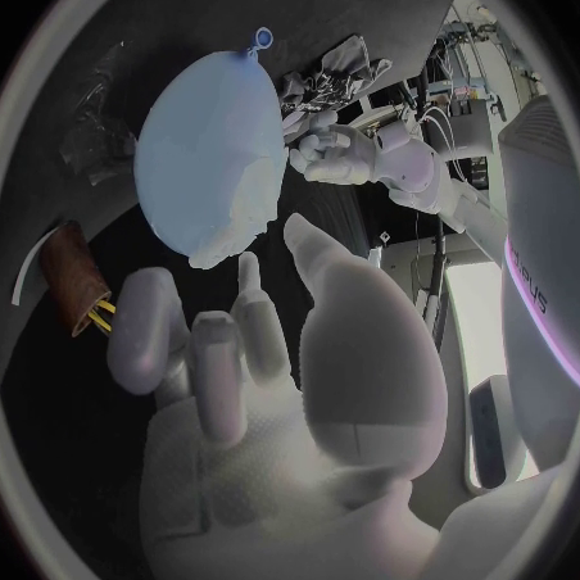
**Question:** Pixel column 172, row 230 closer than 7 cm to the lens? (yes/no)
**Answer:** No.

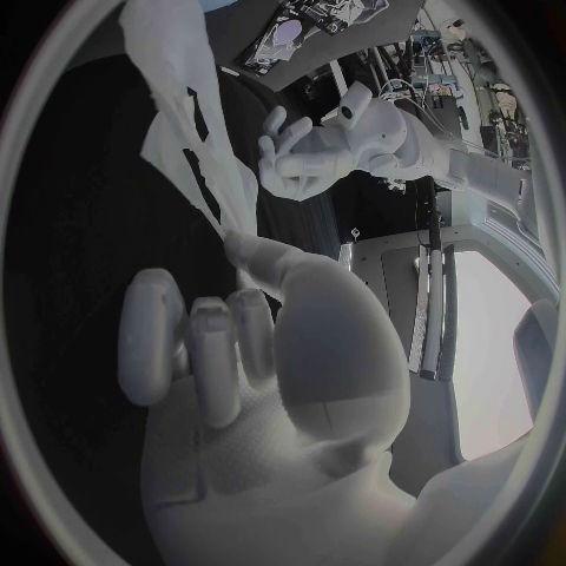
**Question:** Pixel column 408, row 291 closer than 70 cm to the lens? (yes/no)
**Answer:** No.

